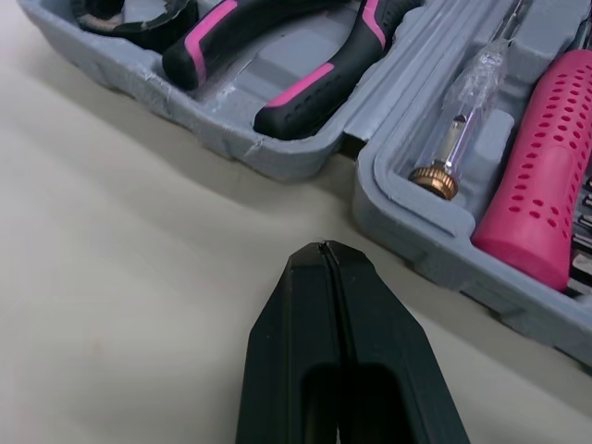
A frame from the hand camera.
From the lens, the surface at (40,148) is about 4.5 in away.
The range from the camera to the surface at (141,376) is 3.3 in.
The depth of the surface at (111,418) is 3.2 in.
